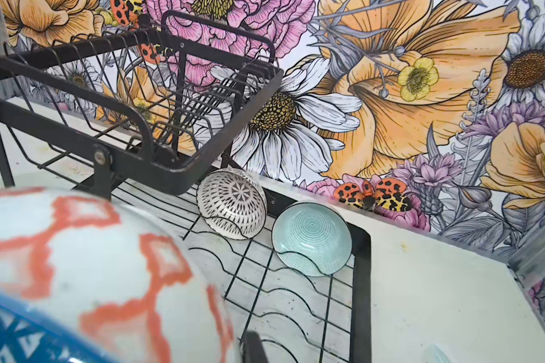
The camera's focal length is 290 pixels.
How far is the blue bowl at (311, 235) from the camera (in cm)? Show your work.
True size ≈ 11.0 cm
Edges: (275, 221), (349, 255)
Size in pixels = √((349 − 275)² + (255 − 221)²) = 81 px
Depth = focal length × true size / size in pixels = 290 × 11.0 / 81 = 39.4 cm
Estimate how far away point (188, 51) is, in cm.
40.7
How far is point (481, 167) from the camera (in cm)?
52.1
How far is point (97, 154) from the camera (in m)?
0.175
